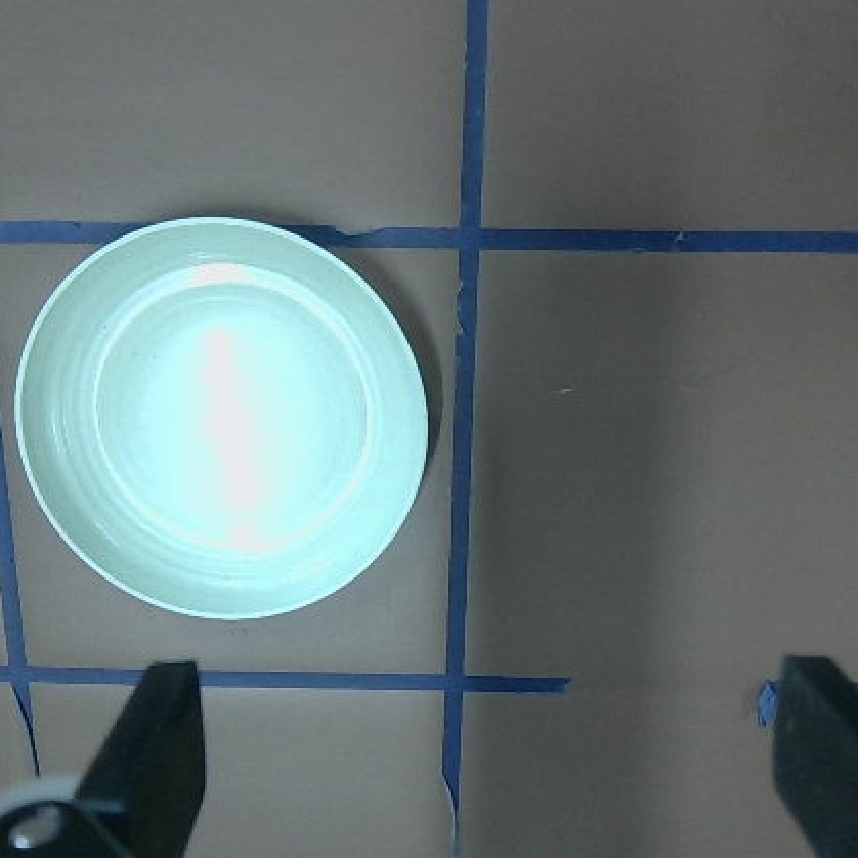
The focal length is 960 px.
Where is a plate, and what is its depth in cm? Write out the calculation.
Pixel: (222, 422)
Edge pixels: (17, 417), (426, 417)
Size in pixels = 426 − 17 = 409 px
Real size ≈ 19.7 cm
Distance = focal length × real size ÷ size in pixels = 960 × 19.7 ÷ 409 = 46.2 cm
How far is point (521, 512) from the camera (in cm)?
49.2
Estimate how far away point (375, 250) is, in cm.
45.8
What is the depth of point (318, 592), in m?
0.486
